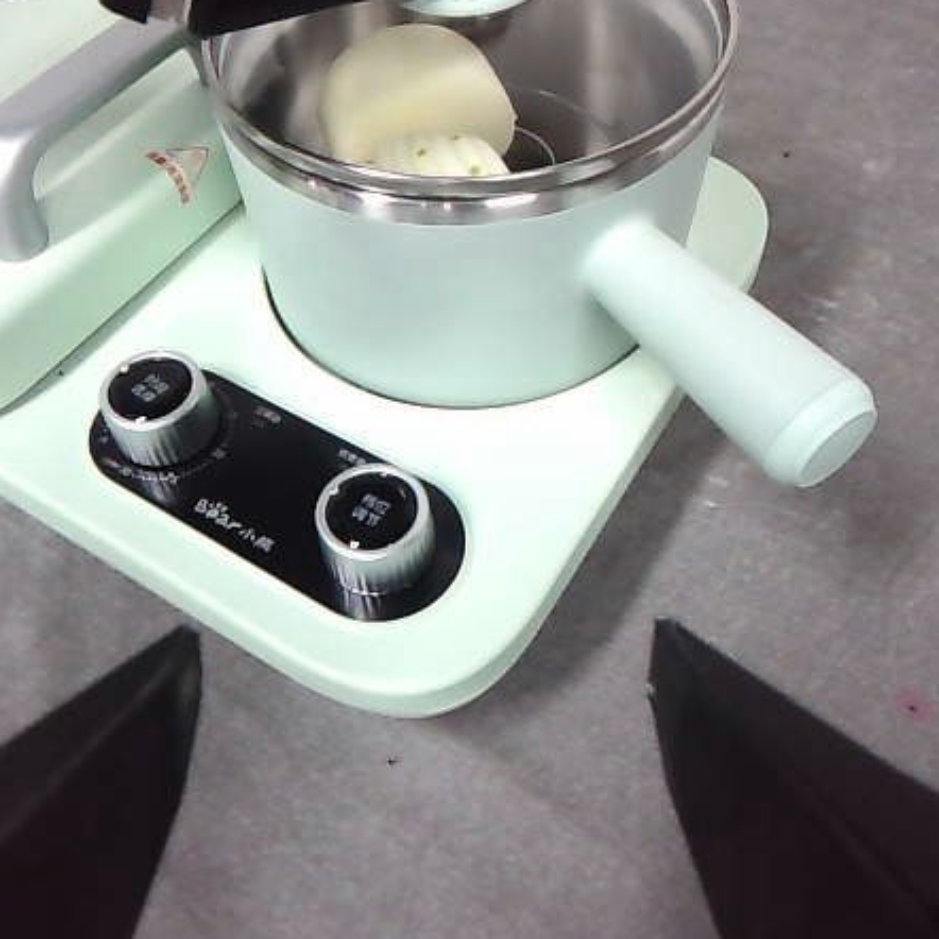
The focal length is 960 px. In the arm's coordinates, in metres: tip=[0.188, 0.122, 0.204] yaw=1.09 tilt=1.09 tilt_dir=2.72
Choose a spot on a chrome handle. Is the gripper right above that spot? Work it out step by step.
Chrome handle: pixel (1, 158)
Spot straight below the gripper: below the image
Error right in the image ≈ -0.139 m
Error up in the image ≈ 0.203 m
Image right, in the arm's axes = (cos(yaw), sin(yaw)) = (cos(1.09), sin(1.09)) = (0.462, 0.887)
Image up, in the arm's axes = (-sin(yaw), cos(yaw)) = (-0.887, 0.462)
Move = error right × image right + error up × image up = -0.139 × (0.462, 0.887) + 0.203 × (-0.887, 0.462) = (-0.244, -0.030) m
Goal = tip + move = (0.188, 0.122) + (-0.244, -0.030) = (-0.056, 0.092) m
Distance to move = √((-0.244)² + (-0.030)²) = 0.246 m
Lined up (within 0.02 m)? 0.246 ≥ 0.02, so no
